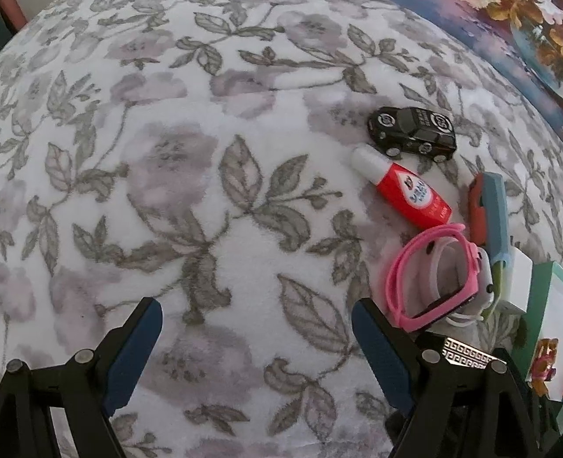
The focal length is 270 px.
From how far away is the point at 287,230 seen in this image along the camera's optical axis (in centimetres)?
15.6

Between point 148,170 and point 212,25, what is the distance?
6.45 inches

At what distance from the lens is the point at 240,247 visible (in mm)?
151

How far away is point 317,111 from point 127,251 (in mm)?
158

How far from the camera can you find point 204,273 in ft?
0.476

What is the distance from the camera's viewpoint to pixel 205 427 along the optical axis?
12.3 cm

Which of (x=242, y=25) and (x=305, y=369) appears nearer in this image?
(x=305, y=369)

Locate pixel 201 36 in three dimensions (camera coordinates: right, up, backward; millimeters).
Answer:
(-69, 177, -192)

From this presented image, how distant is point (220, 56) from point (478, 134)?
0.237 meters

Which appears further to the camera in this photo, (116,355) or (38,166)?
(38,166)

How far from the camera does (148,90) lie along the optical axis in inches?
6.74

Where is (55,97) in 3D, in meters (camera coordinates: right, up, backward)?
(-0.211, 0.127, -0.165)

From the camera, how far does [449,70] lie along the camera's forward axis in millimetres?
214

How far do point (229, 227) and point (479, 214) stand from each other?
0.565ft

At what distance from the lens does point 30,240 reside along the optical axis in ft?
0.439

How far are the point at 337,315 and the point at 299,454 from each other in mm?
95

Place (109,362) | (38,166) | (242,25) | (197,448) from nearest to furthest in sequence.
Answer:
(109,362)
(197,448)
(38,166)
(242,25)

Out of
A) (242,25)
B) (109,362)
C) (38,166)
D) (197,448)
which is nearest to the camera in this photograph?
(109,362)

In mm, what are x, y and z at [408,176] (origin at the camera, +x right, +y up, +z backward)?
(80, 32, -153)

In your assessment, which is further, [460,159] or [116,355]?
[460,159]

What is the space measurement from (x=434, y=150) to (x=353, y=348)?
0.146m

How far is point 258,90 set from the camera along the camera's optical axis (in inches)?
7.00

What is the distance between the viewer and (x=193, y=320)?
0.138 meters
